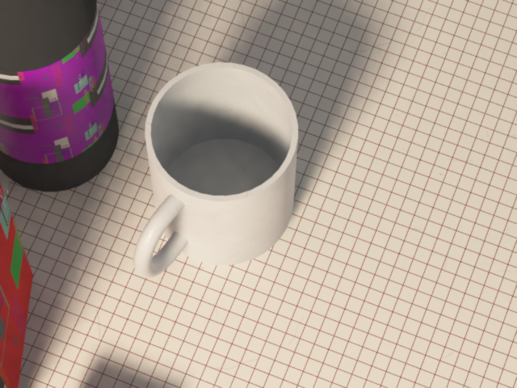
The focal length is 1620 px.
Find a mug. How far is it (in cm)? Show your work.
Pixel: (218, 154)
Edges: (149, 166), (294, 179)
Size in pixels = √((294 − 149)² + (179 − 166)²) = 146 px
Physical size ≈ 7.9 cm
Depth = focal length × physical size / size in pixels = 1620 × 7.9 / 146 = 87.7 cm
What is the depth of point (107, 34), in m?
0.968
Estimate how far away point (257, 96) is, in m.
0.875
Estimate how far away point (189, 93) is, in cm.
87.2
